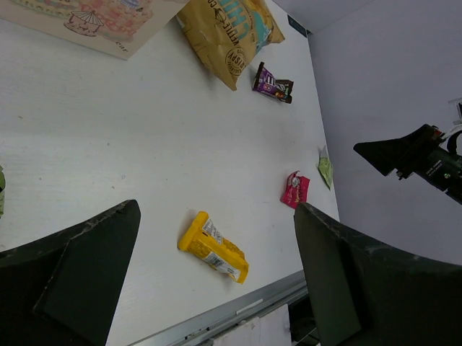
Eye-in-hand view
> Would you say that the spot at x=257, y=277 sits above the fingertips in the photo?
No.
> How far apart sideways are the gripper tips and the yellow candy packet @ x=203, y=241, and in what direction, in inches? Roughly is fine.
Just about 1 in left.
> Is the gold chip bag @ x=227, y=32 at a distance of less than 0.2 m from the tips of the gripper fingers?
no
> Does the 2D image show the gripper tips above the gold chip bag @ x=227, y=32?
No.
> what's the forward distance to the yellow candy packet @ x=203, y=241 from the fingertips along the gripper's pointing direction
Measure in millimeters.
Around 104 mm forward.
